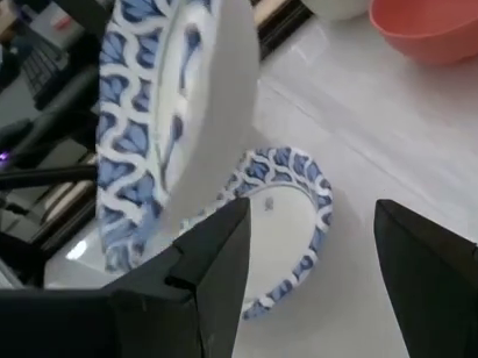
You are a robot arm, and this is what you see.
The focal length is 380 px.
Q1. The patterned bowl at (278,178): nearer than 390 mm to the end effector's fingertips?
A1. Yep

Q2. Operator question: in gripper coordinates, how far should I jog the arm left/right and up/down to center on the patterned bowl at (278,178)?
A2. 8 mm to the left; 120 mm down

